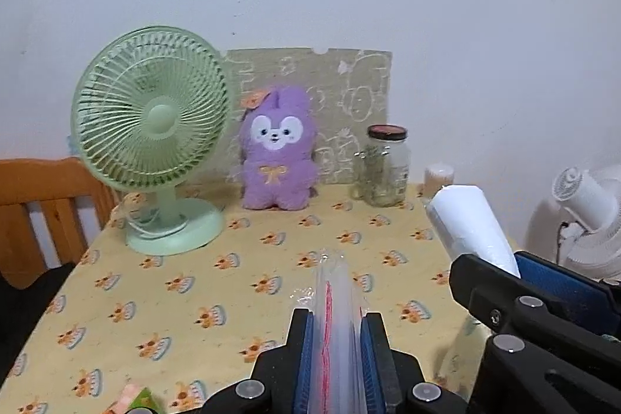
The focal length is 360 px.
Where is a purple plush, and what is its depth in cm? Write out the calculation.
Pixel: (278, 130)
Opposite edges: (243, 150), (312, 147)
Span in the image = sqrt((312 - 243)^2 + (150 - 147)^2) = 69 px
Real span ≈ 12.4 cm
Distance from the camera = focal length * real span / span in the image = 360 * 12.4 / 69 = 64.7 cm
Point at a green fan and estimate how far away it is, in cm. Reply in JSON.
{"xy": [151, 106], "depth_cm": 36.7}
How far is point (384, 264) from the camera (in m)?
0.498
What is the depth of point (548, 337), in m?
0.070
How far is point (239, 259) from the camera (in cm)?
50.3
